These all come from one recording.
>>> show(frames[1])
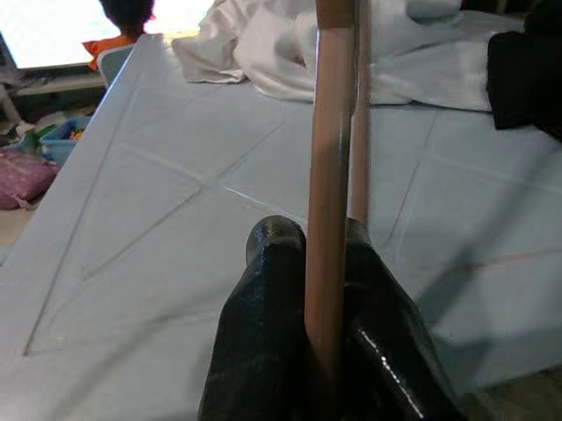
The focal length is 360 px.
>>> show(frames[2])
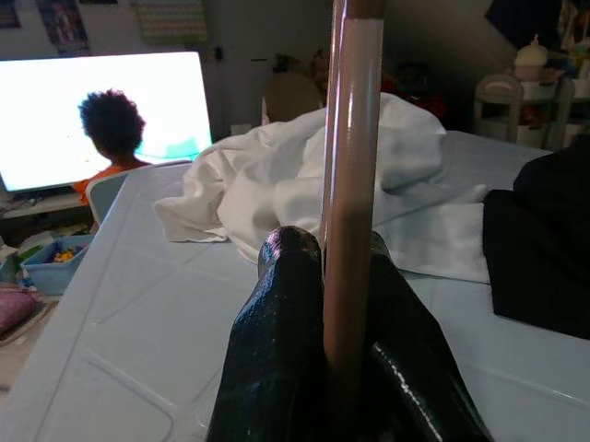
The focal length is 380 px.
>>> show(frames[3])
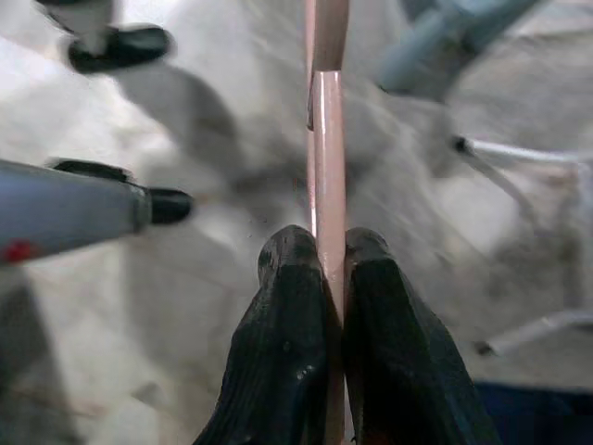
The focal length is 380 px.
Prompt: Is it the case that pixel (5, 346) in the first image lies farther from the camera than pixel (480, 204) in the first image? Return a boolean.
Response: False

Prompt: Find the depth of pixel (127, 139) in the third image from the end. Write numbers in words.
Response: Twenty-eight centimetres

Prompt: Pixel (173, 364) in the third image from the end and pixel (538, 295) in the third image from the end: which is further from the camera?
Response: Pixel (538, 295) in the third image from the end

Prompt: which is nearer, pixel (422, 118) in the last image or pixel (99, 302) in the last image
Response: Pixel (99, 302) in the last image

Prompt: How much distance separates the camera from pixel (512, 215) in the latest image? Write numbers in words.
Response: Ninety centimetres

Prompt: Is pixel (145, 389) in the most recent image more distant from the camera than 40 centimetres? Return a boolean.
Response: True

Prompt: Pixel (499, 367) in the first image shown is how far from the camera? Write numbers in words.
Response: Fourteen centimetres

